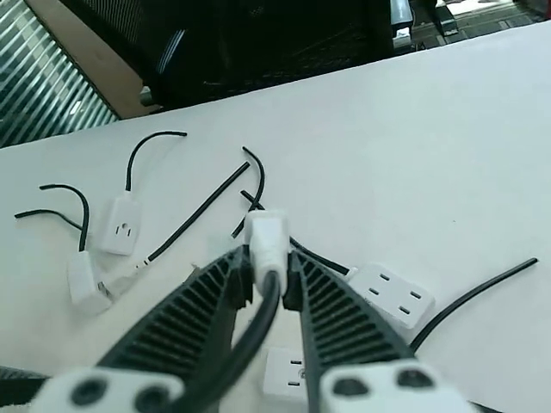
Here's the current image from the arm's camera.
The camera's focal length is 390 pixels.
<question>What would a ruler say the small white plug at (x=119, y=230) is, lengthwise? I need it in inches. Round it. Leave out the unit.</question>
<answer>2</answer>
<question>Would the small white plug at (x=119, y=230) make it through a 3 inches-wide passage? Reply YES or NO.</question>
<answer>YES</answer>
<question>Find the depth of the small white plug at (x=119, y=230). I need it in inches. Round it. Leave out the unit.</question>
<answer>13</answer>
